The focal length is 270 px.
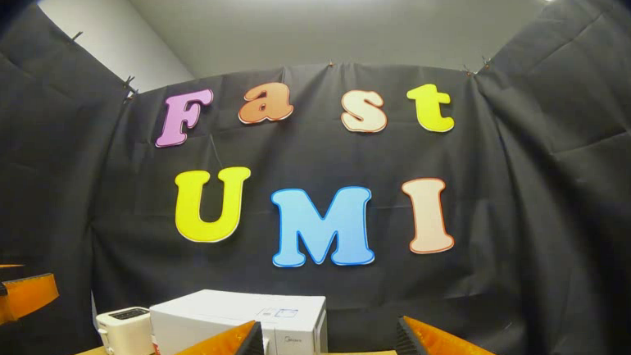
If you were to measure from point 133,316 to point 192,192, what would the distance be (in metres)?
0.572

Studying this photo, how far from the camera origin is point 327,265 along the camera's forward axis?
829mm

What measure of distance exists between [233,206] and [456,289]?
88.0 cm

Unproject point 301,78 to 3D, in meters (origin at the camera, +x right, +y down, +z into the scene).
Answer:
(-0.066, -0.525, 1.135)

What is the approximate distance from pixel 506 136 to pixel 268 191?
3.218 feet

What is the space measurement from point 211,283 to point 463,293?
0.919 m

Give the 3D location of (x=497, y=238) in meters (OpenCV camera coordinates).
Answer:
(0.667, 0.230, 0.761)

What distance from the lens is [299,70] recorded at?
45.57 inches

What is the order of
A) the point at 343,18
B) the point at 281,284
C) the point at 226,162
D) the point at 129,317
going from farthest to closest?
the point at 343,18 > the point at 226,162 > the point at 281,284 > the point at 129,317

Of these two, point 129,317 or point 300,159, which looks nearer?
point 129,317

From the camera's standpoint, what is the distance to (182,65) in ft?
7.759

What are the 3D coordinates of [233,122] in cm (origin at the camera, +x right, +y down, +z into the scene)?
(-35.2, -27.5, 106.7)

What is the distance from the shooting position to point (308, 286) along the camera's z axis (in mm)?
805

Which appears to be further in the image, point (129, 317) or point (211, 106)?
point (211, 106)

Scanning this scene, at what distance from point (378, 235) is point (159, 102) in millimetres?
1284

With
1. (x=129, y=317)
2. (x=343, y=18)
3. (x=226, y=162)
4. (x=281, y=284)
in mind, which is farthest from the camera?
(x=343, y=18)

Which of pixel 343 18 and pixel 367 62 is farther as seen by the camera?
pixel 343 18

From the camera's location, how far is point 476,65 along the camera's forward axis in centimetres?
110.5

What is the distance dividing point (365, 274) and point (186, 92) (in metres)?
1.256

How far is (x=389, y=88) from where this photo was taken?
1093mm

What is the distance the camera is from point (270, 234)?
2.886 ft

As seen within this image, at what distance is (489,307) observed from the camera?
672 millimetres

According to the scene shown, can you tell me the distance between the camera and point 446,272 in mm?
772
